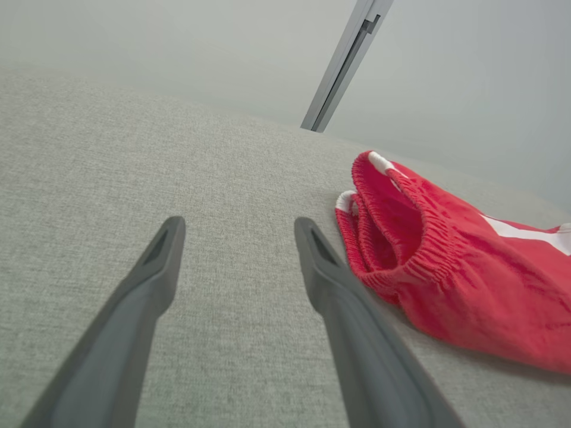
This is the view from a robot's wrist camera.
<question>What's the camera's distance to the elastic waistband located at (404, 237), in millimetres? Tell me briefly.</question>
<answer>The elastic waistband located at (404, 237) is at a depth of 201 mm.</answer>
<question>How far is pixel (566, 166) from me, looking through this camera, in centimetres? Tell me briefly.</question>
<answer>The distance from the camera to pixel (566, 166) is 89.1 cm.</answer>
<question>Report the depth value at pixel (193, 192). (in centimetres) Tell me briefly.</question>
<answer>Pixel (193, 192) sits 20.6 cm from the camera.</answer>
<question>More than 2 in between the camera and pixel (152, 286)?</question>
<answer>Yep</answer>
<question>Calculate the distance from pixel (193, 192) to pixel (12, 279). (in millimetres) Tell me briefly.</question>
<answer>Going straight from pixel (193, 192) to pixel (12, 279) covers 115 mm.</answer>
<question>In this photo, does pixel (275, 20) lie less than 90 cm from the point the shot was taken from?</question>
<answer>Yep</answer>
